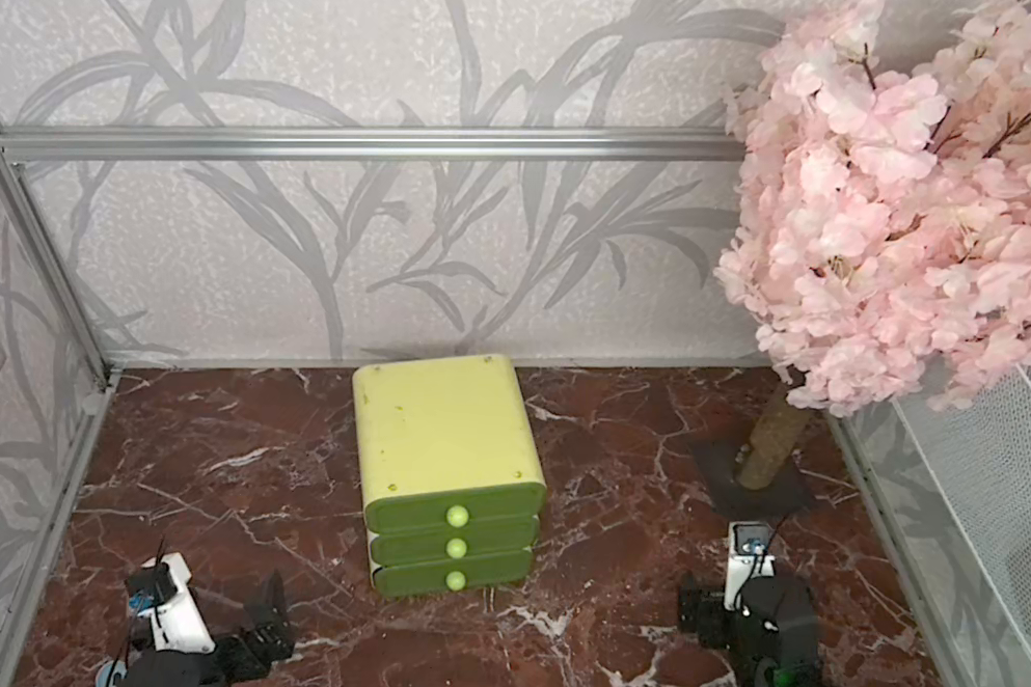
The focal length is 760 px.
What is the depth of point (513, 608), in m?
0.961
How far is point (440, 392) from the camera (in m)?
0.904
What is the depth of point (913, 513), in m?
1.072
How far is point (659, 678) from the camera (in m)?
0.906
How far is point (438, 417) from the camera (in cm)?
87.2
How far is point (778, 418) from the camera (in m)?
0.961
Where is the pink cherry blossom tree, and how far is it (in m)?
(922, 215), 0.680 m
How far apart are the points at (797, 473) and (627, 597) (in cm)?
33.5
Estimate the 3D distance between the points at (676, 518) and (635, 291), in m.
0.357
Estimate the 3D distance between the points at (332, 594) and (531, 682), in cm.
27.1
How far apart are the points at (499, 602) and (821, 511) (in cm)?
47.7
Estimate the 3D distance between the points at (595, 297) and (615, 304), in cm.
3.6
